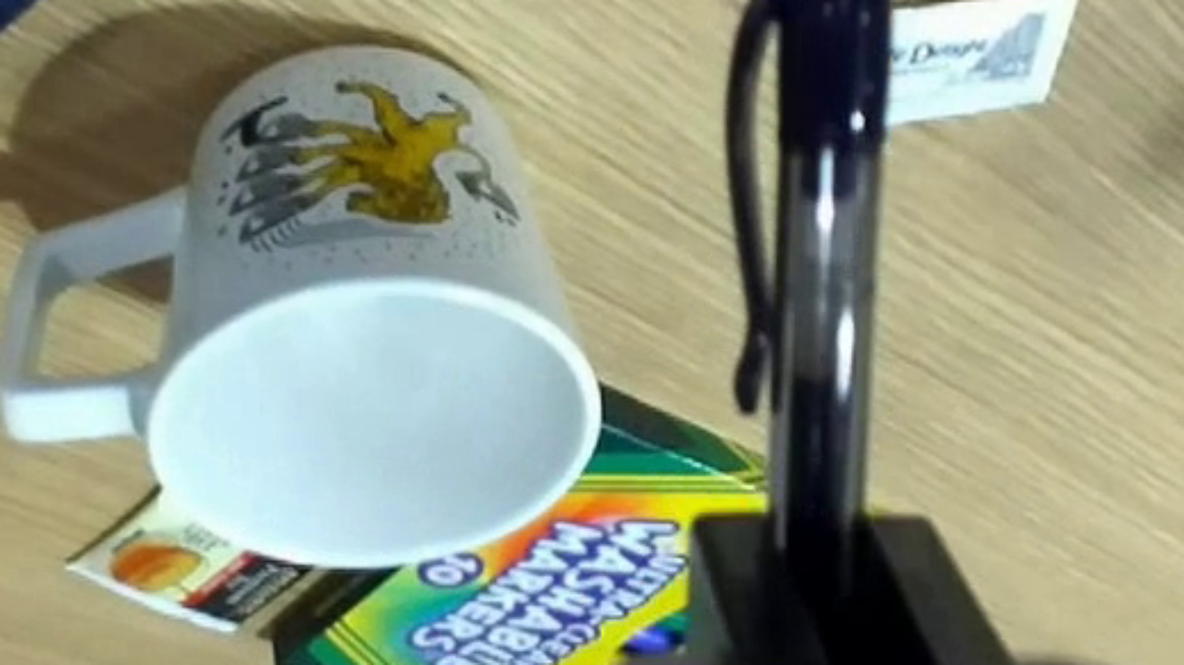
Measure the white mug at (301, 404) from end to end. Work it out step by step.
Real span ≈ 10.5 cm
Edges: (205, 129), (358, 565)
Apparent span = √((358 − 205)² + (565 − 129)²) = 462 px
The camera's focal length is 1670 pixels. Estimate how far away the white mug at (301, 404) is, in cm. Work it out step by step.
Distance from the camera = focal length × real span ÷ apparent span = 1670 × 10.5 ÷ 462 = 38.0 cm
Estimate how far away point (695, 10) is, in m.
0.379
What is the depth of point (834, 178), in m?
0.148
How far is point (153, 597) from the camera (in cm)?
54.4
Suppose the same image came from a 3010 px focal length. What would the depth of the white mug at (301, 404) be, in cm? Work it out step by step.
Distance from the camera = focal length × real span ÷ apparent span = 3010 × 10.5 ÷ 462 = 68.4 cm
